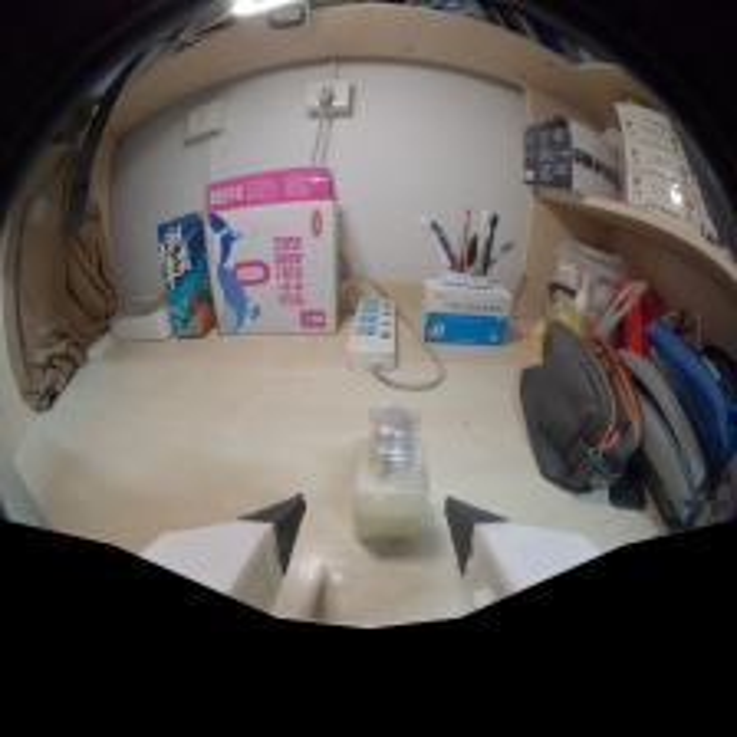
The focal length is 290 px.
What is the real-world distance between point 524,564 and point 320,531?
7.05 inches

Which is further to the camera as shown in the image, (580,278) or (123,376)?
(580,278)

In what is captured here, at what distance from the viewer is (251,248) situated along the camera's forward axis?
0.402 m

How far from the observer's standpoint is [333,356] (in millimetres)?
430

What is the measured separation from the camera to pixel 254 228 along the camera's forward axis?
38.4 centimetres

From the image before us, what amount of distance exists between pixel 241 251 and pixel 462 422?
0.411m

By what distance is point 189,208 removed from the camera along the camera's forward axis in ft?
1.633

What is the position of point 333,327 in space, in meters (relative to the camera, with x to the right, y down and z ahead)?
(-0.059, -0.073, 0.481)

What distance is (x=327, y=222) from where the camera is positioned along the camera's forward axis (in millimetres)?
383

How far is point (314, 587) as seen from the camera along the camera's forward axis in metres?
0.160

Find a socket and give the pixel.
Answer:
(333,100)

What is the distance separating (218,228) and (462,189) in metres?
0.478

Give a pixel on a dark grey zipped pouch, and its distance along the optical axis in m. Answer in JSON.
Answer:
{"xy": [567, 412], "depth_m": 0.226}

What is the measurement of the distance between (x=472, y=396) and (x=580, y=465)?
17.5cm

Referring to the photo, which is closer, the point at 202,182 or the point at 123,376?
the point at 123,376

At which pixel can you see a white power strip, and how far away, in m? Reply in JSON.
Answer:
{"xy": [373, 330], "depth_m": 0.430}

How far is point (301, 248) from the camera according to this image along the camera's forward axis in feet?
1.329

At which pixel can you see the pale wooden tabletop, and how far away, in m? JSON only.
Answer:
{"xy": [199, 435], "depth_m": 0.278}

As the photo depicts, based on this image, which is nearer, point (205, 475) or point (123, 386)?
point (205, 475)

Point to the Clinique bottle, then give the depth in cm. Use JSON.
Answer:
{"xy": [393, 482], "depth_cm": 16.5}

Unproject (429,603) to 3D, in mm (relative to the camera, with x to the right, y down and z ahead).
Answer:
(43, 165, 149)

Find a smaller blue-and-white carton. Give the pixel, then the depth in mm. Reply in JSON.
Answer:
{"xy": [465, 314], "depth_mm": 441}

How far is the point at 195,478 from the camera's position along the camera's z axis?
23.0 centimetres
